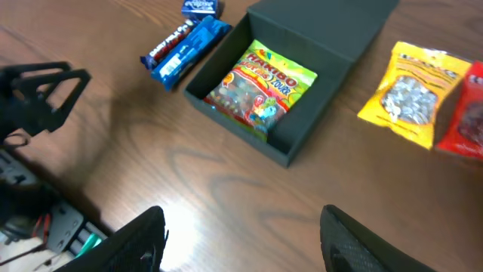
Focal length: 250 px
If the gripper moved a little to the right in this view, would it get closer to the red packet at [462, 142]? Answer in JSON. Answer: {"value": "yes"}
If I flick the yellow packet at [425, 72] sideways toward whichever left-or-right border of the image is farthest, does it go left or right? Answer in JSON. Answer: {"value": "left"}
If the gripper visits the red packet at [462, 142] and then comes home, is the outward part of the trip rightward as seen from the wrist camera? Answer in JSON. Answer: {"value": "yes"}
